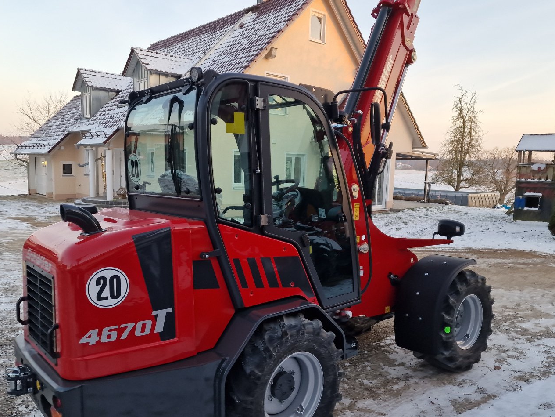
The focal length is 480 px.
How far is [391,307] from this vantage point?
13.5 feet

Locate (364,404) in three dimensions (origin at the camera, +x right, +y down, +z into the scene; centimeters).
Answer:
(66, 149, 359)

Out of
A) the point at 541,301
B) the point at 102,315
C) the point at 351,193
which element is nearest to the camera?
the point at 102,315

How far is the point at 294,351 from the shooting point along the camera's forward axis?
2773mm

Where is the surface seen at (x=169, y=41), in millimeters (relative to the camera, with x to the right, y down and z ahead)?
(-5377, -8274, 23930)

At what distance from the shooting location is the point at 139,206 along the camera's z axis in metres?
3.37

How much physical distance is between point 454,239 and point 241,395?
1079 centimetres

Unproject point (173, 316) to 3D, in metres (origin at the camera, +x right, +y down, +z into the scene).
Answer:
(-0.55, 0.57, 2.52)

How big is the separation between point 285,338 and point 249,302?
0.96ft

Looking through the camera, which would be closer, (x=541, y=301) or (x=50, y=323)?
(x=50, y=323)

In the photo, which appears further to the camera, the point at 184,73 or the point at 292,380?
the point at 184,73

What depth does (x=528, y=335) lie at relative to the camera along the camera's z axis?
526 cm

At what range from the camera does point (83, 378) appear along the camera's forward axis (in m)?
2.33

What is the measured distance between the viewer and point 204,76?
2.69 metres

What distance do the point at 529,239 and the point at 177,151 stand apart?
38.9 ft

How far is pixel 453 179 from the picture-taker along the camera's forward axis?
3333cm

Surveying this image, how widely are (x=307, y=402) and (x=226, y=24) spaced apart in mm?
18910

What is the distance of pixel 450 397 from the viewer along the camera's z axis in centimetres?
372

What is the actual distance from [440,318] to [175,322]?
2.28 metres

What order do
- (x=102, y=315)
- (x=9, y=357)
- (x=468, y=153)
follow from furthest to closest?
(x=468, y=153) > (x=9, y=357) > (x=102, y=315)

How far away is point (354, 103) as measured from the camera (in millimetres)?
4249

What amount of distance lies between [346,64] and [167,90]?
1587 cm

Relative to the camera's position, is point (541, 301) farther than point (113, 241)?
Yes
